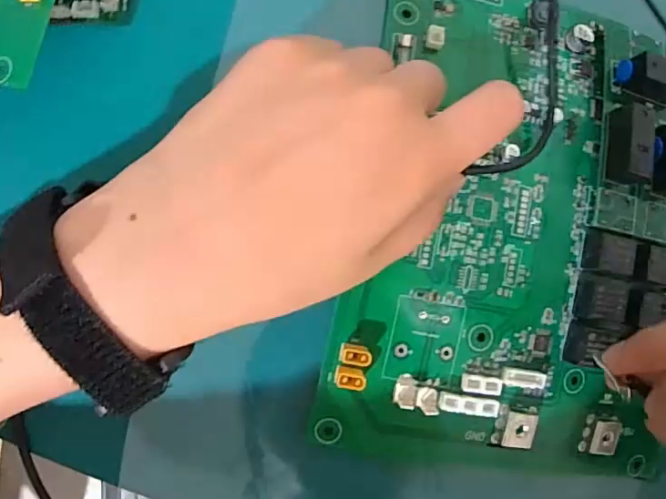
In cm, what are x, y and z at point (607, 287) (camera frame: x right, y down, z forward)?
(11.3, 1.6, 20.8)

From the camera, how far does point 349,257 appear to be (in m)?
0.163

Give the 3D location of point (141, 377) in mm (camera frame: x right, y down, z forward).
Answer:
(-51, 35, 143)

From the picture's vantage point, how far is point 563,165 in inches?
8.74

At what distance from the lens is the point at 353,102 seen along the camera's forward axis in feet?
0.499

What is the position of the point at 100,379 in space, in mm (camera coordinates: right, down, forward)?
(-62, 36, 139)

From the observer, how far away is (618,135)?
21.5cm

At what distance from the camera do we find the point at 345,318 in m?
0.215

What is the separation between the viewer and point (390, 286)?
0.216 meters

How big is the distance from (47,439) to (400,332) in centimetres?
15.7

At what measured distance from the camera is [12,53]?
0.565 ft

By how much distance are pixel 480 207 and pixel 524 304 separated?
1.73 inches

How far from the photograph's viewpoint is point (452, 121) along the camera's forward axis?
6.48 inches

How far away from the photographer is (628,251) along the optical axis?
0.209 meters
